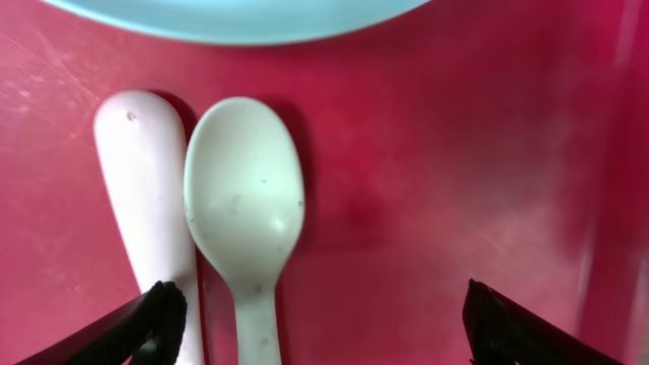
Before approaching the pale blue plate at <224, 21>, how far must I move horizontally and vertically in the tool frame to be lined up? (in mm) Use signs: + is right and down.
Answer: (-22, -72)
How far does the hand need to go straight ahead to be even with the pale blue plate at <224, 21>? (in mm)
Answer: 12
